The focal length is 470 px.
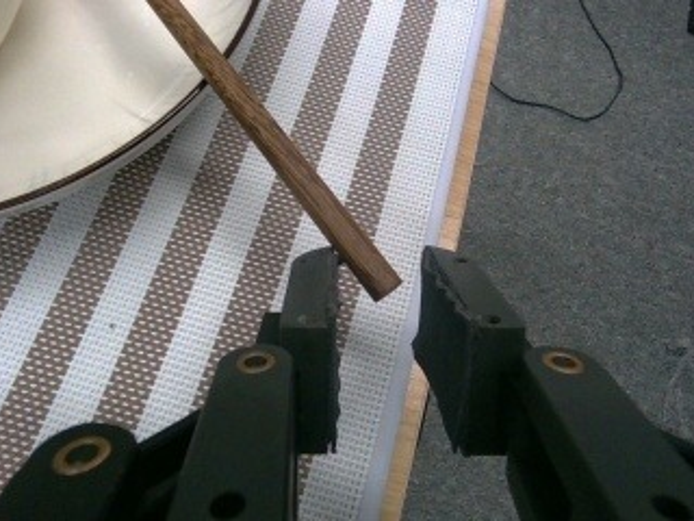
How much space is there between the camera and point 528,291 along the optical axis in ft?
2.75

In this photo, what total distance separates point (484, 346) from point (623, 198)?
3.247 ft

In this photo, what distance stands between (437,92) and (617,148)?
3.112 feet

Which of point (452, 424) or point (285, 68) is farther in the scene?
point (285, 68)

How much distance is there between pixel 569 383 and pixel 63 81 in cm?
15.1

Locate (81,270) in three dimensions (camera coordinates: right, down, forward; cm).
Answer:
(-7.4, 0.3, 12.9)

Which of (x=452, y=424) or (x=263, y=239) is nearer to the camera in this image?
(x=452, y=424)

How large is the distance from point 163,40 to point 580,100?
3.332 ft

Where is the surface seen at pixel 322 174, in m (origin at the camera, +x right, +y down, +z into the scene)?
(-0.008, -0.026, 0.145)

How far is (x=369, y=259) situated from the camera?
3.49 inches

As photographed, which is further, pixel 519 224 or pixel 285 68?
pixel 519 224

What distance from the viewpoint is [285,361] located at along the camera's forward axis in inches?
2.69

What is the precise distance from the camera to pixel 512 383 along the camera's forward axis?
2.88 inches

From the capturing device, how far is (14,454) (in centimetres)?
11.4

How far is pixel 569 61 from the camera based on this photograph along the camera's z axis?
0.99 meters

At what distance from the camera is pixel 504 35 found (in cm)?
99.5

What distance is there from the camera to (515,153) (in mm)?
916

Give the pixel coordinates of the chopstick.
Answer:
(270,153)
